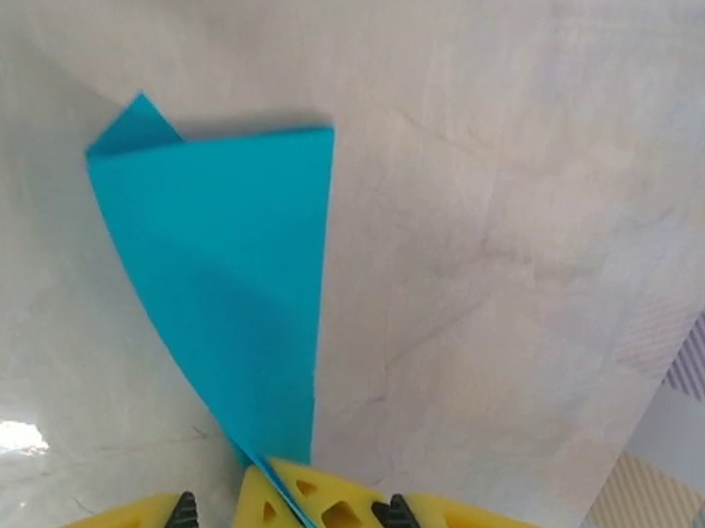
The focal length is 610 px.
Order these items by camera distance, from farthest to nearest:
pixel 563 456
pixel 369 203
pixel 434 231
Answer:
pixel 563 456 → pixel 434 231 → pixel 369 203

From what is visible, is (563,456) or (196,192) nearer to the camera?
(196,192)

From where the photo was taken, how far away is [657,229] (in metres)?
0.454

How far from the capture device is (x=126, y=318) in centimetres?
16.1

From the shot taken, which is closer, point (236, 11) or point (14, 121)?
point (14, 121)

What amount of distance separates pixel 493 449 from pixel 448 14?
275 millimetres

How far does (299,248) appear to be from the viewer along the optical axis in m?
0.198

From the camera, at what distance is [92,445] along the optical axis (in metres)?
0.167

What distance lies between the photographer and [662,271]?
19.64 inches

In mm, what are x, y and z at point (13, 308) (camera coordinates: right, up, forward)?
(-81, -11, 137)

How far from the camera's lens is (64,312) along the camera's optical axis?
14.7 centimetres

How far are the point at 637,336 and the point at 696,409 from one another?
0.727 feet

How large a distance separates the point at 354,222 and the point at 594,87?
16.1 centimetres

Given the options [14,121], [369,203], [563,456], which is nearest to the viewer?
[14,121]

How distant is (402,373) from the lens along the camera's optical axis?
0.277m

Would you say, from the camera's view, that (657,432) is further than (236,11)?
Yes

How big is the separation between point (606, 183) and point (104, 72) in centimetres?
29.8

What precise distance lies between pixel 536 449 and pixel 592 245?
0.163m

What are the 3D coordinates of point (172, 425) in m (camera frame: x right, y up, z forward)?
(-0.057, -0.052, 0.187)

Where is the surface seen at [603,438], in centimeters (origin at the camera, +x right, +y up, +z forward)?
(22.8, -16.1, 57.3)

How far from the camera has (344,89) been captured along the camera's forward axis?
0.622 feet

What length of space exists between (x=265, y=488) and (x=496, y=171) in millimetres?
164

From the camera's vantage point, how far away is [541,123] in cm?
28.2
